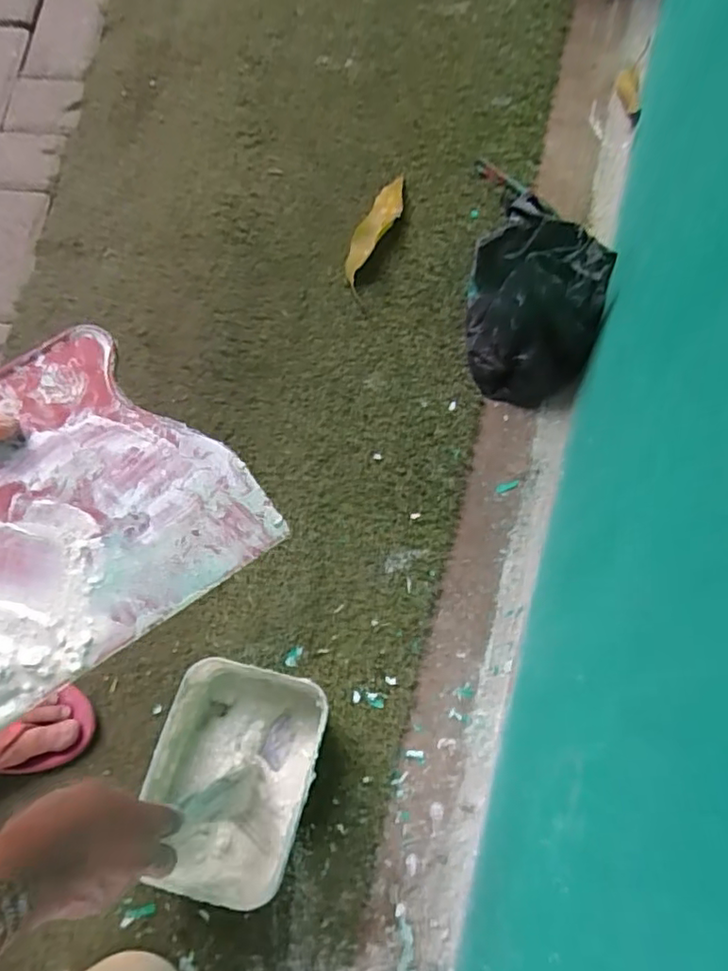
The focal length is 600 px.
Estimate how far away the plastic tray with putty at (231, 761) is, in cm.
56.4
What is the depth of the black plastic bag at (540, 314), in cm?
67.7
